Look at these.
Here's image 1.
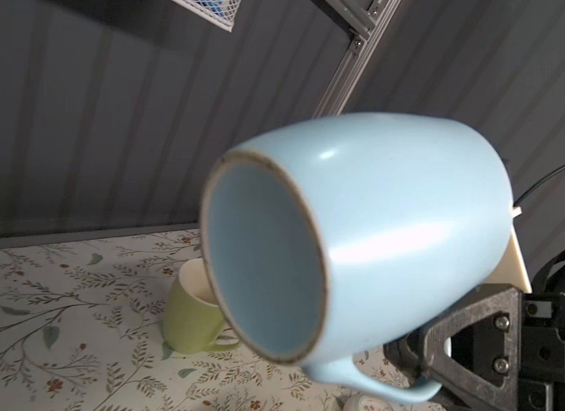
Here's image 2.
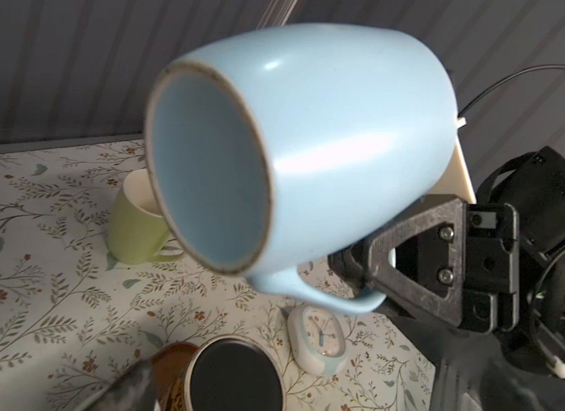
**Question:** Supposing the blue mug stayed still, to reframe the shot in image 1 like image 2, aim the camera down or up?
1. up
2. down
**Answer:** 2

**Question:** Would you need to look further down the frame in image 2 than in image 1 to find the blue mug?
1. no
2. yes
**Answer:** 1

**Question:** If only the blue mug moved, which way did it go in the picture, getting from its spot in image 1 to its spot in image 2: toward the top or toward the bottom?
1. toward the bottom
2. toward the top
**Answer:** 2

